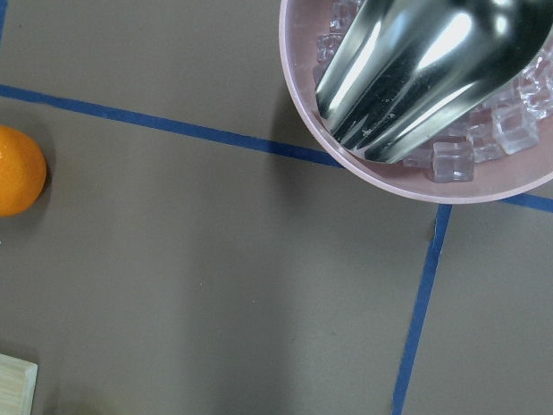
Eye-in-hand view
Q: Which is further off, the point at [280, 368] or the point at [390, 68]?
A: the point at [280, 368]
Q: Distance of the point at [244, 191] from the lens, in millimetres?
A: 344 millimetres
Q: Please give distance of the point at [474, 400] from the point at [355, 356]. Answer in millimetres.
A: 101 millimetres
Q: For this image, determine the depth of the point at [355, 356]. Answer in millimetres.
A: 342 millimetres
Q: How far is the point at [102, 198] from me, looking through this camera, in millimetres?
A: 356 millimetres
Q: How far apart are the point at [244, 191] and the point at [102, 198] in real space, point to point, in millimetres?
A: 124 millimetres
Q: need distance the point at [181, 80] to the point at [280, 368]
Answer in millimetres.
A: 255 millimetres
